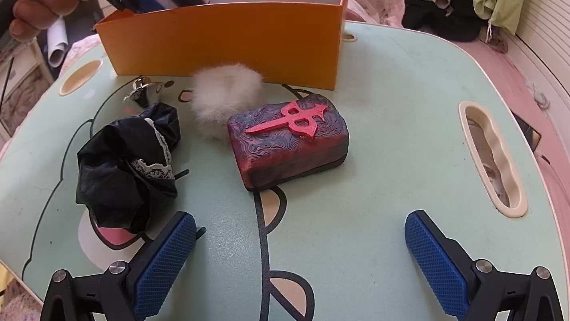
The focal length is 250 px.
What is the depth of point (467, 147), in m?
0.150
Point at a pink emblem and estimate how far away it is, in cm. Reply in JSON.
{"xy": [293, 120], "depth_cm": 12.6}
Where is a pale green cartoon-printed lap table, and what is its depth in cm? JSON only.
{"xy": [381, 118], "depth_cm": 16.9}
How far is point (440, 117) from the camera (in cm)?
16.9
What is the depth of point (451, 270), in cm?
6.4
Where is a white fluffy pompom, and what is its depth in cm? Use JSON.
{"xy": [225, 94], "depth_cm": 14.7}
